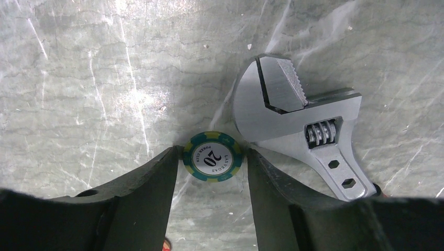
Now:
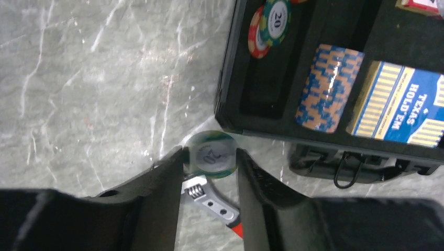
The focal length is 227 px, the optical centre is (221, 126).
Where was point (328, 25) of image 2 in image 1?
out of view
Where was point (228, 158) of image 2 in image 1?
moved
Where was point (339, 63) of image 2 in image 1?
out of view
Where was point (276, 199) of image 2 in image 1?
on the gripper
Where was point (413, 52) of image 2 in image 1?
out of view
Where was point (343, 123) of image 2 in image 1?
out of view
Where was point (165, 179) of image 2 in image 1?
on the gripper
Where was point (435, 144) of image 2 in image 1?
out of view
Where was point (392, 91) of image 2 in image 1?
out of view
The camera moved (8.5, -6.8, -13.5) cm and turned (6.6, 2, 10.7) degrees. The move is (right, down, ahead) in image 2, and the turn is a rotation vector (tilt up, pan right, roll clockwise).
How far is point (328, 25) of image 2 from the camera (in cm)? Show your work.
In image 1: out of view, so can't triangulate
Estimated depth ≈ 19.5 cm
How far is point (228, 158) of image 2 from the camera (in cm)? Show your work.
In image 1: it moved, so can't triangulate
Estimated depth ≈ 15.5 cm
